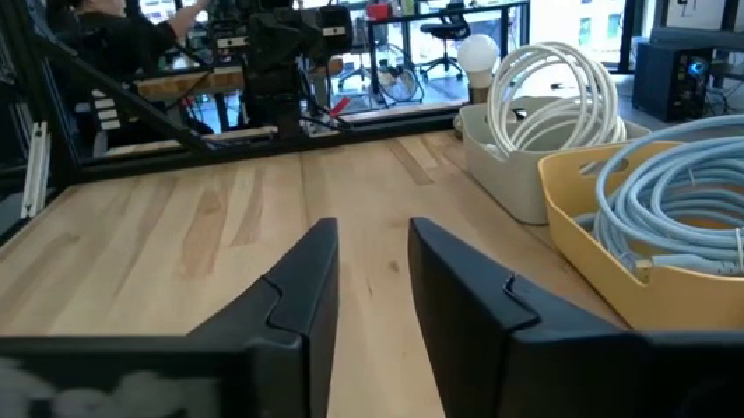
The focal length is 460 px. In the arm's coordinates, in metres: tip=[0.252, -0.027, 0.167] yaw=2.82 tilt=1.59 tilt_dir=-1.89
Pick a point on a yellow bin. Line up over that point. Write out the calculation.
Yellow bin: at (680, 299)
Where the gripper would land: below the picture
Error right in the picture: about 0.165 m
Error up in the picture: about 0.120 m
Picture right, in the arm's axes = (cos(yaw), sin(yaw)) = (cos(2.82), sin(2.82)) = (-0.949, 0.316)
Picture up, in the arm's axes = (-sin(yaw), cos(yaw)) = (-0.316, -0.949)
Move = error right * picture right + error up * picture up = 0.165 * (-0.949, 0.316) + 0.120 * (-0.316, -0.949) = (-0.195, -0.062) m
Target = tip + move = (0.252, -0.027) + (-0.195, -0.062) = (0.057, -0.089) m
Length of the move = sqrt((-0.195)^2 + (-0.062)^2) = 0.205 m
Lined up before the move (within 0.02 m)? 0.205 >= 0.02, so no
